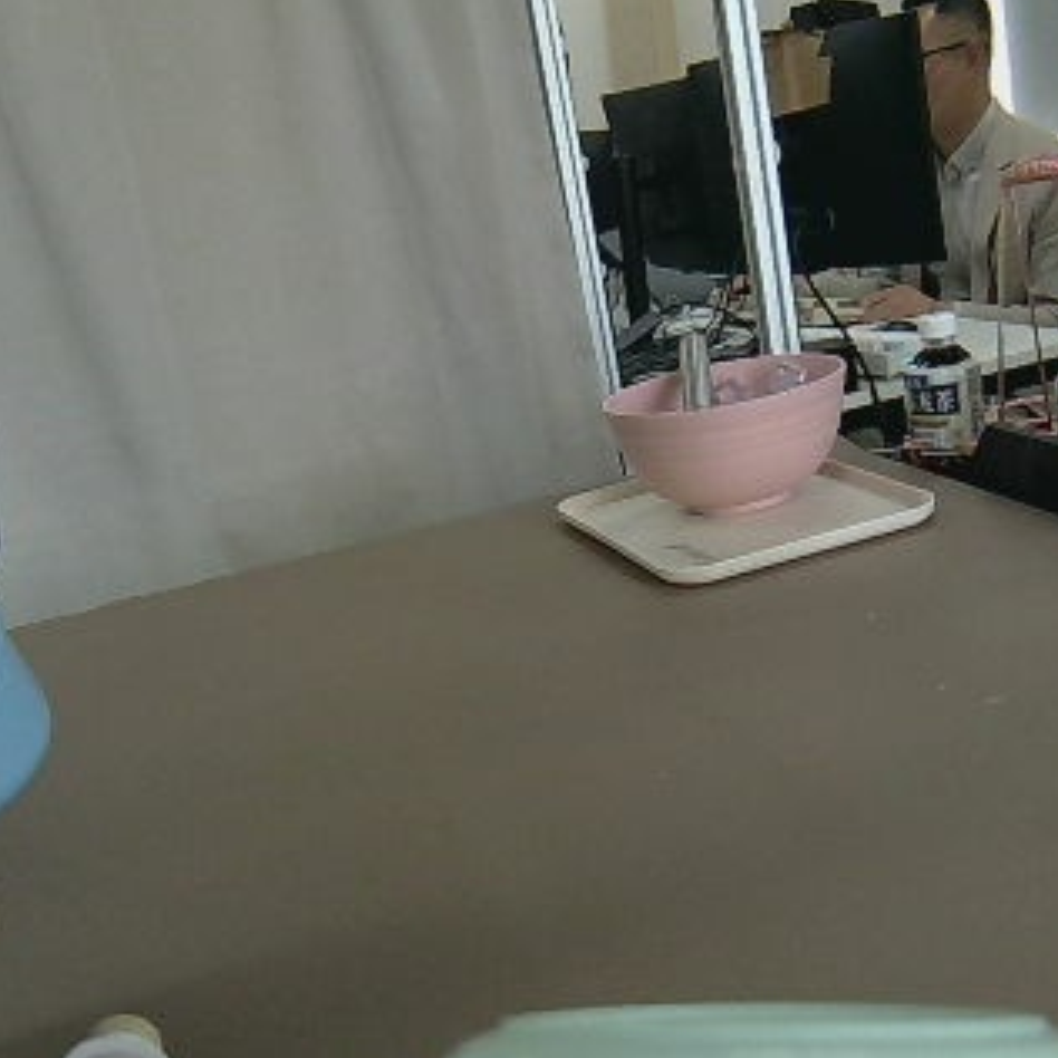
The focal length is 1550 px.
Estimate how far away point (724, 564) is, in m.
1.077
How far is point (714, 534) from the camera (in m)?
1.184
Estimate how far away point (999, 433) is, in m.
1.152
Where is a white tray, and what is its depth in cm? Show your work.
Pixel: (842, 507)
Edge pixels: (593, 537), (930, 510)
Size in pixels = √((930 − 593)² + (537 − 510)²) = 338 px
Actual size ≈ 26.0 cm
Distance from the camera = focal length × actual size ÷ size in pixels = 1550 × 26.0 ÷ 338 = 119.2 cm
